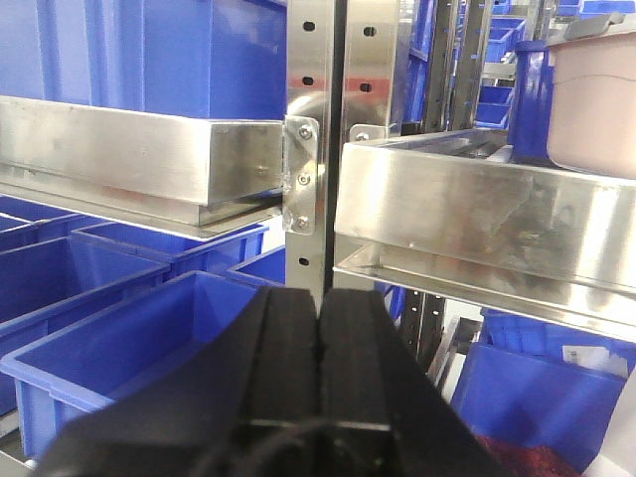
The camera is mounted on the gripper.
Depth-wise, of the spot at [153, 144] and the spot at [569, 39], the nearer is the spot at [153, 144].
Seen from the camera, the spot at [329, 172] lies at a depth of 48.4 cm.
The distance from the camera to the spot at [558, 229] comes out to 30.0 cm.
The estimated depth of the spot at [439, 242] from the camera is 33.0 cm.
Of the spot at [454, 270] and the spot at [55, 56], the more remote from the camera is the spot at [55, 56].
Measured in 3D, the distance from the spot at [329, 172] to the spot at [153, 144] is 16.9 cm.
